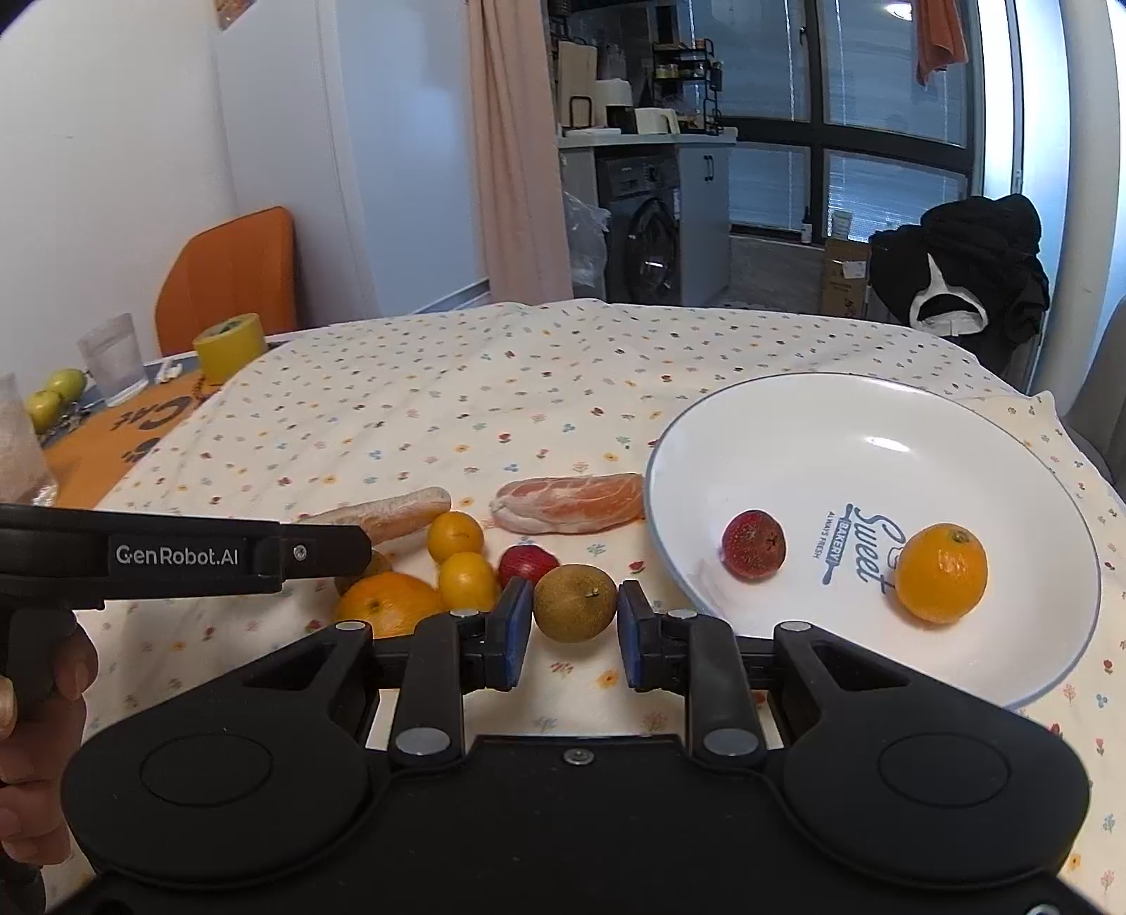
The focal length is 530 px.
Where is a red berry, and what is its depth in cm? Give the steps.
Position in the image: (752, 551)
Opposite edges: (753, 510), (753, 581)
Size in the image = 581 - 510 = 71 px
Actual size ≈ 2.7 cm
Depth = focal length × actual size / size in the image = 530 × 2.7 / 71 = 20.2 cm
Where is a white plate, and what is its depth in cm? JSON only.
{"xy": [818, 449], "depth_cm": 25.0}
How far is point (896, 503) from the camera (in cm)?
22.3
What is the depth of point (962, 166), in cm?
165.2
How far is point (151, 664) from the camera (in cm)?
17.2
